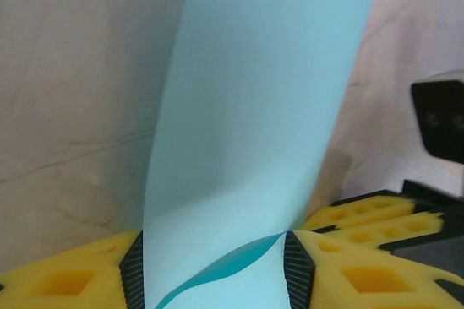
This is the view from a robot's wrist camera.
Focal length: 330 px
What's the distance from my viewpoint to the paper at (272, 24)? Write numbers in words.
One hundred fourteen millimetres.
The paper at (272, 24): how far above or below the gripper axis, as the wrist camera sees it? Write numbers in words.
Up: fifty-three millimetres.
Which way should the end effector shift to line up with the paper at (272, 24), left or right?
Right.
